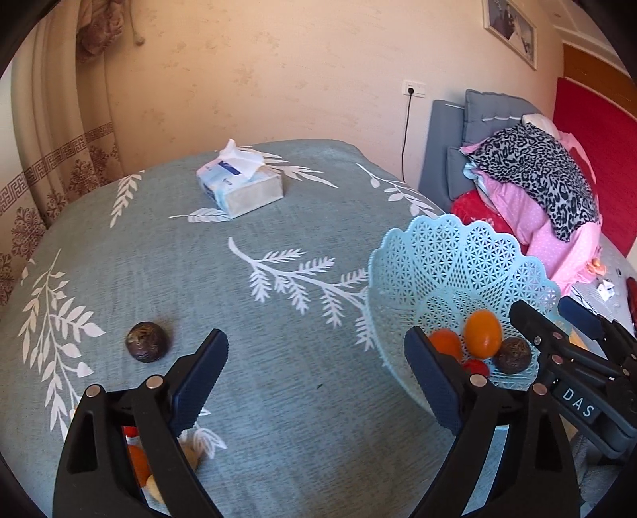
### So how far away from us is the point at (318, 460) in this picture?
12.9 centimeters

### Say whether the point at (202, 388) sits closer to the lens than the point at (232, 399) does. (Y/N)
Y

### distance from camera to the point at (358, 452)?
13.2 centimeters

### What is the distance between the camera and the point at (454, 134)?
118.7 centimeters

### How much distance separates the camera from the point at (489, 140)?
105.5 centimeters

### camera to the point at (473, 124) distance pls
107.3 centimeters

